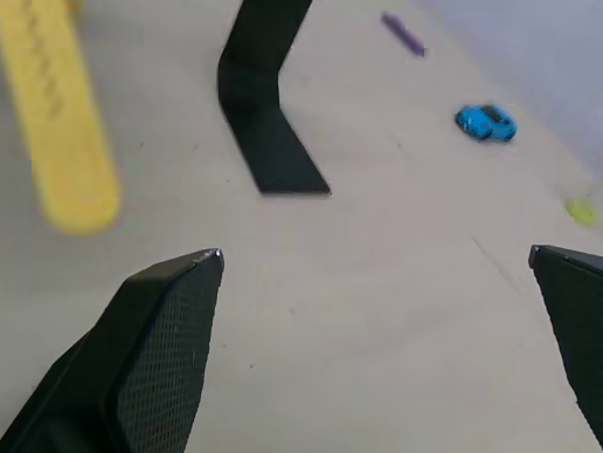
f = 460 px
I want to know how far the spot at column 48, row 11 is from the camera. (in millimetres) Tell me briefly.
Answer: In camera coordinates, the spot at column 48, row 11 has a depth of 109 millimetres.
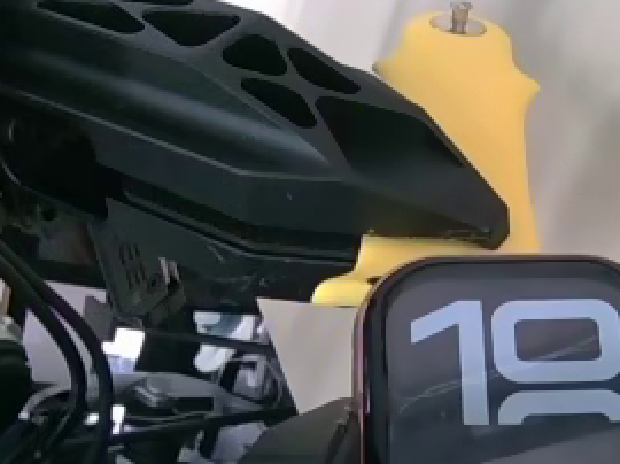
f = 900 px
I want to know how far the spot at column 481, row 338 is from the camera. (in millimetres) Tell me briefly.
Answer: In camera coordinates, the spot at column 481, row 338 has a depth of 96 millimetres.
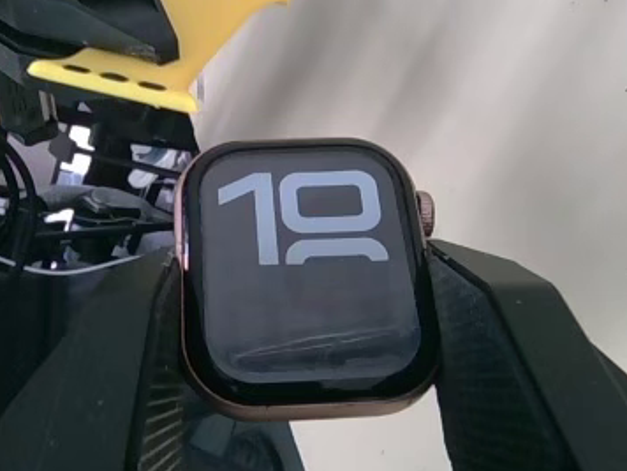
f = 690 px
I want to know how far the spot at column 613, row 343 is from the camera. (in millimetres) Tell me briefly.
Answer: In camera coordinates, the spot at column 613, row 343 has a depth of 127 millimetres.
